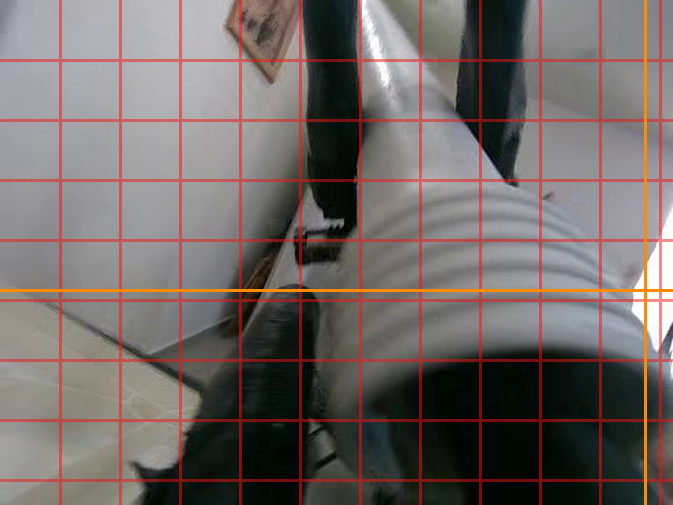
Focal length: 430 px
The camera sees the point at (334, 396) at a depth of 3 inches.
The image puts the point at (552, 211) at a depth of 3 inches.
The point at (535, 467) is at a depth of 2 inches.
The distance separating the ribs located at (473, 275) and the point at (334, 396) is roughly 1 inch.
